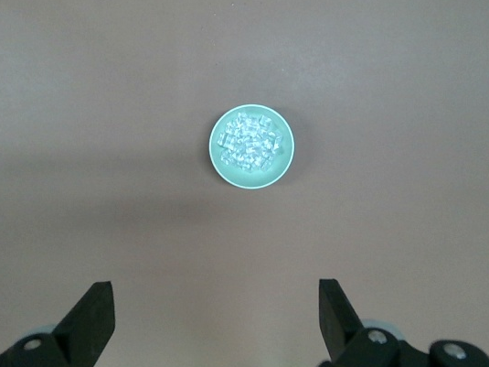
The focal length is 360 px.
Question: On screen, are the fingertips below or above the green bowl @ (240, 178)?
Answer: below

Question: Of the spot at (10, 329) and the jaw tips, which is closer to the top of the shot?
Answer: the jaw tips

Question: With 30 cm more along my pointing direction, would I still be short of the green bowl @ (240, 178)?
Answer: yes

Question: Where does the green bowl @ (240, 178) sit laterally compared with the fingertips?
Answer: right: 1.7 cm

